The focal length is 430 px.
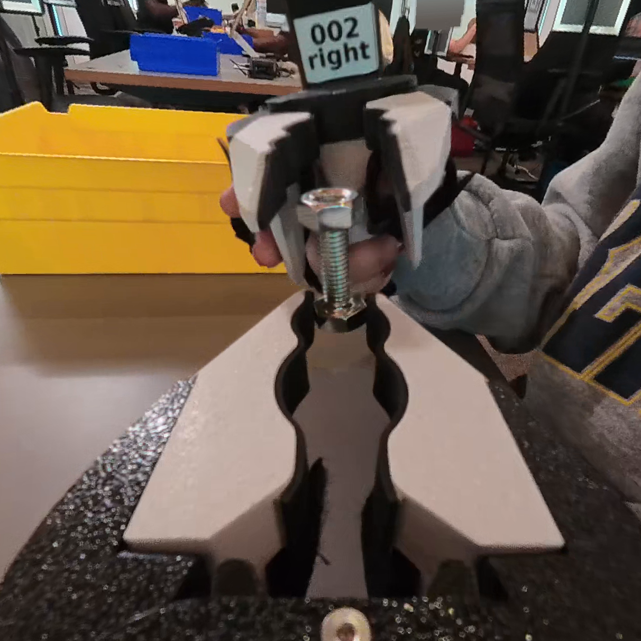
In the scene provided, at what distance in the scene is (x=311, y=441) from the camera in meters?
0.24

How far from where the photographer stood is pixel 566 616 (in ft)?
0.17

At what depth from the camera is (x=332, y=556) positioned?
18.7cm

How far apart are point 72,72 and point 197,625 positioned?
1.77 meters

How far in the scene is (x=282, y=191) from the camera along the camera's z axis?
13.0 centimetres

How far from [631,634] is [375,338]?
0.274ft

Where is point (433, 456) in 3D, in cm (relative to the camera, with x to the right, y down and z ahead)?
(2.1, 2.5, 7.5)

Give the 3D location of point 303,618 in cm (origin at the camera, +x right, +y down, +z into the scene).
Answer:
(-0.2, 3.6, 5.0)

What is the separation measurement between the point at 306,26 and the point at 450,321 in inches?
7.59

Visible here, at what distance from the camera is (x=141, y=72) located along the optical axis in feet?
4.83

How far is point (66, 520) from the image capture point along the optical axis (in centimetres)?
6.7

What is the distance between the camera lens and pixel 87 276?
387 mm

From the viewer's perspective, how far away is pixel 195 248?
1.251ft

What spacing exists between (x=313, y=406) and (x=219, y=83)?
148.4 centimetres

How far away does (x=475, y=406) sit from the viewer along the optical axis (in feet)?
0.28

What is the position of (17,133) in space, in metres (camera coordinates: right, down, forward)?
(-0.292, -0.179, 0.441)
